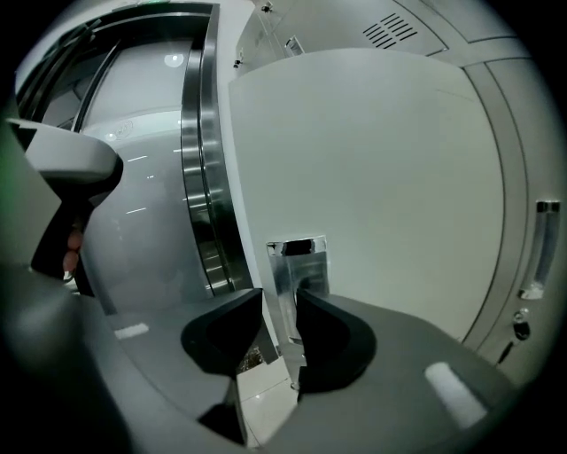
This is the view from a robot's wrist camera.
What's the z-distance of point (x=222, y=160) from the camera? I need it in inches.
17.7 in
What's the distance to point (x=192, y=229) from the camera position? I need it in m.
0.574 m
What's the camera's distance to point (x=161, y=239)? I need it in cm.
49.9 cm
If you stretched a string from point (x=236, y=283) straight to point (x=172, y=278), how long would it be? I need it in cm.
36.7 cm
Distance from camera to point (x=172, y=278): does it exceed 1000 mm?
nope
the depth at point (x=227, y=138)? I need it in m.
0.454 m
